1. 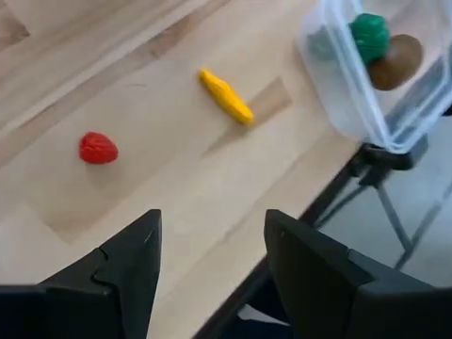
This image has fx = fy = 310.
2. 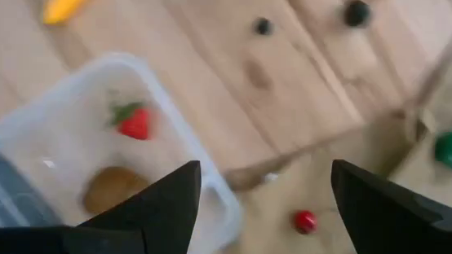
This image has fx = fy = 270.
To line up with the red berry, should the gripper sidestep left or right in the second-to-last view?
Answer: left
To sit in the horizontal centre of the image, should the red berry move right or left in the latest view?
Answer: left
